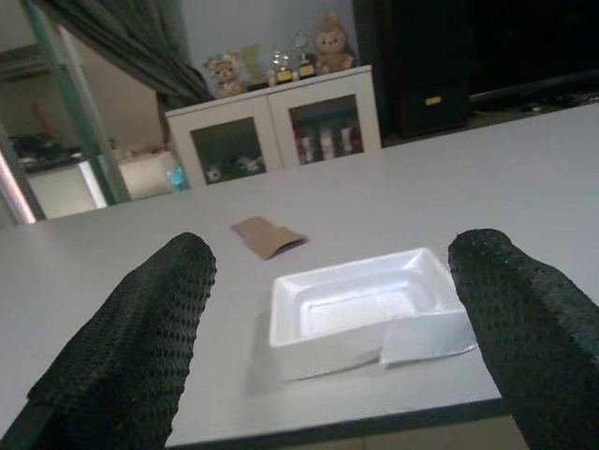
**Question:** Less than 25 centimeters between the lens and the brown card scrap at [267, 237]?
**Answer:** nope

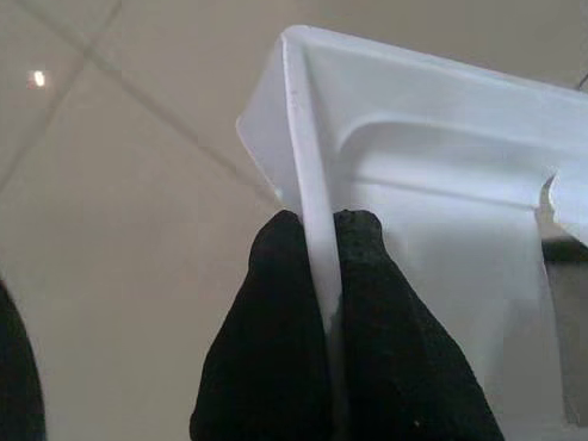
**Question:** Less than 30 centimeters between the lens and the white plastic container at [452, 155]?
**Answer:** yep

